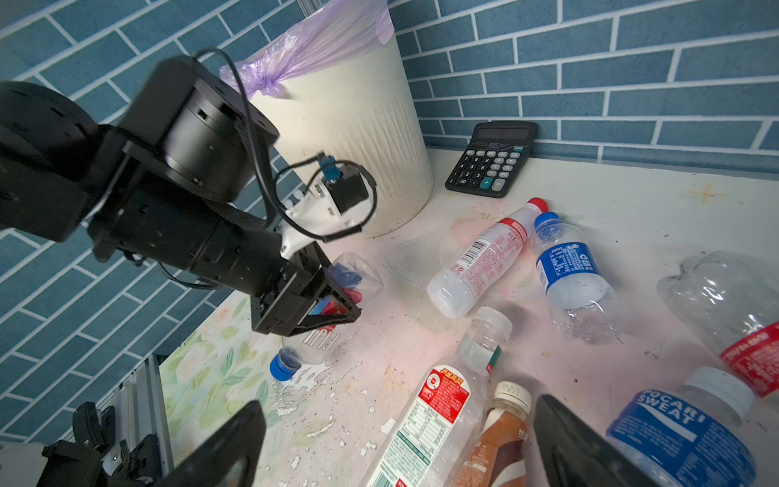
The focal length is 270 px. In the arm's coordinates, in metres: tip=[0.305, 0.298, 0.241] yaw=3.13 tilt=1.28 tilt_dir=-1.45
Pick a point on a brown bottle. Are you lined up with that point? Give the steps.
Brown bottle: pixel (497, 438)
Spot straight below the gripper: below the picture
Gap right in the picture ≈ 0.018 m
Gap up in the picture ≈ 0.032 m
Picture right, in the arm's axes = (cos(yaw), sin(yaw)) = (cos(3.13), sin(3.13)) = (-1.000, 0.012)
Picture up, in the arm's axes = (-sin(yaw), cos(yaw)) = (-0.012, -1.000)
Move = gap right · picture right + gap up · picture up = 0.018 · (-1.000, 0.012) + 0.032 · (-0.012, -1.000) = (-0.018, -0.032) m
Goal = tip + move = (0.305, 0.298) + (-0.018, -0.032) = (0.287, 0.266) m
Length of the move = √((-0.018)² + (-0.032)²) = 0.037 m
Lined up (within 0.02 m)? 0.037 ≥ 0.02, so no
